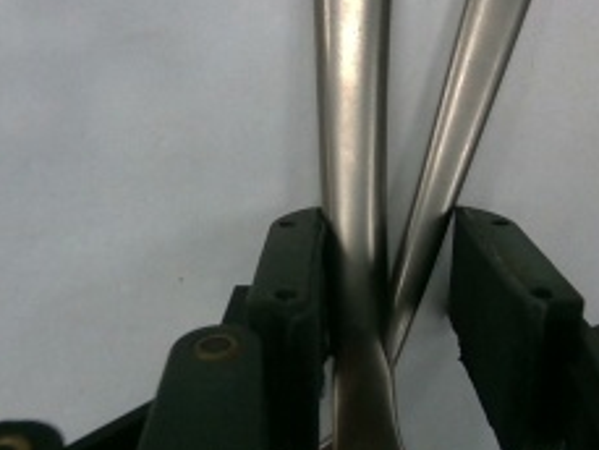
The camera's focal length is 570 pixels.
Prompt: Give the depth of point <362, 215> relative to the camera.
A. 0.177 m
B. 0.091 m
Response: B. 0.091 m

Prompt: Is point <296, 147> out past 0.052 m from the camera?
A. No
B. Yes
Response: B. Yes

Prompt: Tell me the distance between the camera and point <291, 409>.
A. 0.324 m
B. 0.118 m
C. 0.071 m
D. 0.195 m
Response: C. 0.071 m

Prompt: Camera distance of point <82, 430>?
A. 0.113 m
B. 0.179 m
C. 0.072 m
Response: A. 0.113 m

Prompt: Please tell me the depth of point <383, 189> as seen from the camera.
A. 0.101 m
B. 0.195 m
C. 0.375 m
Response: A. 0.101 m

Prompt: How far into the scene is point <375, 244>, counting from the camera?
A. 0.184 m
B. 0.023 m
C. 0.092 m
D. 0.046 m
Response: C. 0.092 m

Prompt: I'd like to know the distance between point <113, 158> and point <383, 189>.
A. 0.023 m
B. 0.051 m
C. 0.034 m
Response: B. 0.051 m

Prompt: I'd like the distance from the camera to point <113, 158>.
A. 0.109 m
B. 0.218 m
Response: A. 0.109 m

